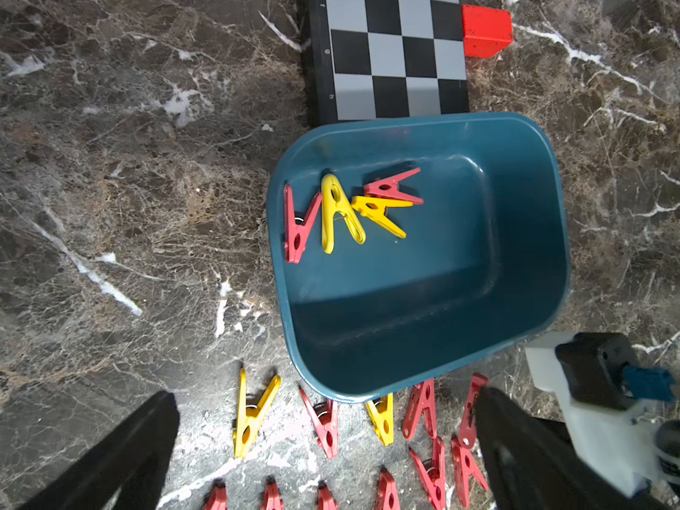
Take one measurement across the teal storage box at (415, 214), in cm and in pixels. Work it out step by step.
Actual span ≈ 16.5 cm
Opposite edges: (401, 119), (439, 374)
Span in the image = sqrt((439 - 401)^2 + (374 - 119)^2) = 258 px
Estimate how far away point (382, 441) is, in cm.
26.0
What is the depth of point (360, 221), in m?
0.265
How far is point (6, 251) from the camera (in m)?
0.190
